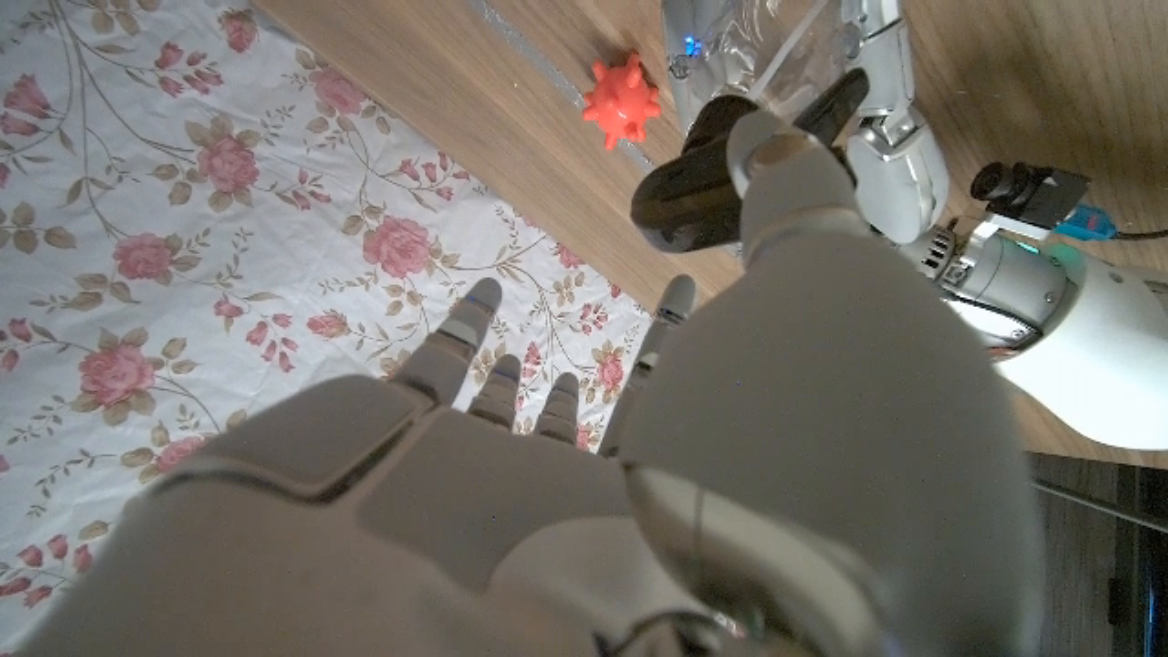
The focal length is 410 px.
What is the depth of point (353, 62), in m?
0.491
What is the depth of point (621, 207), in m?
0.524
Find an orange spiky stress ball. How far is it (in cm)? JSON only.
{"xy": [623, 99], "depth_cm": 32.8}
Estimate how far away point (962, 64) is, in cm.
25.5
